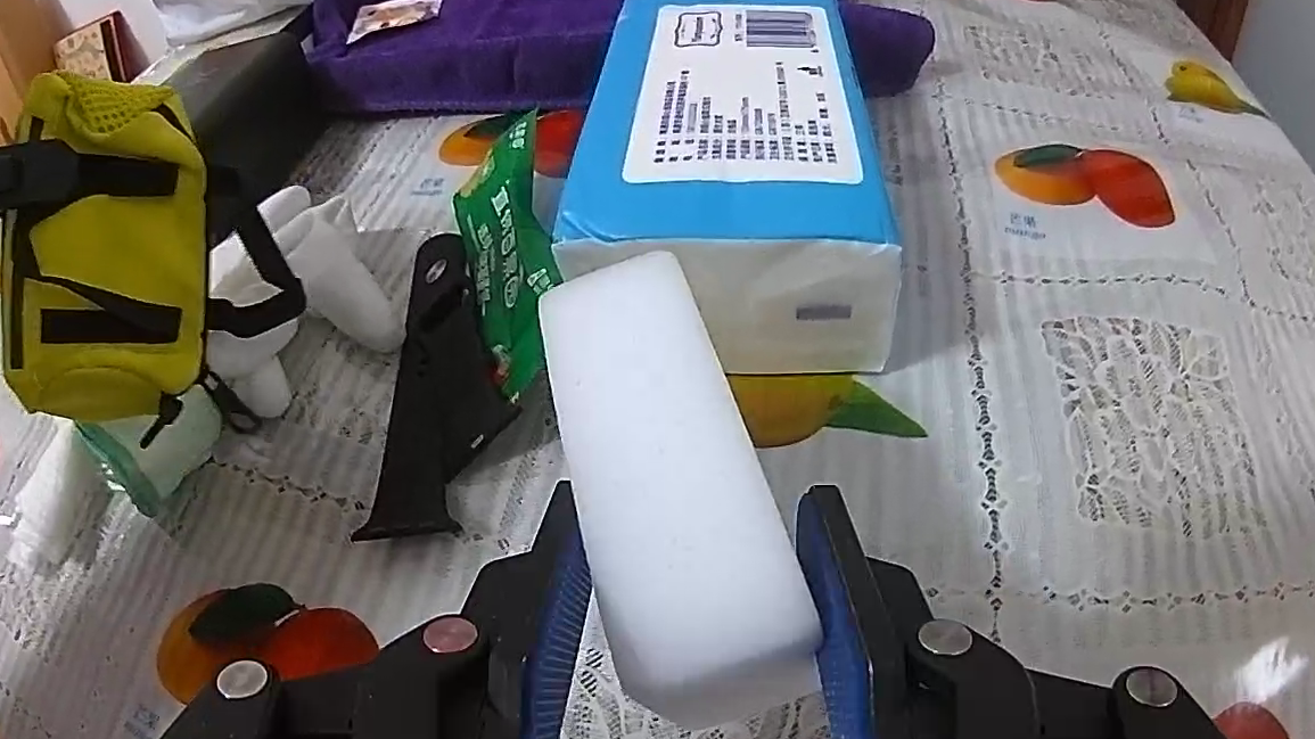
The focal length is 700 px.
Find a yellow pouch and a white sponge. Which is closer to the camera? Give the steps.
Yellow pouch: at (104, 257), depth ≈ 14.8 cm
White sponge: at (673, 474), depth ≈ 10.5 cm
Compare the depths: 10.5 < 14.8
Closer: white sponge
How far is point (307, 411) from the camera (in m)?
0.207
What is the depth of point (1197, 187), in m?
0.258
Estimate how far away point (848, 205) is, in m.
0.172
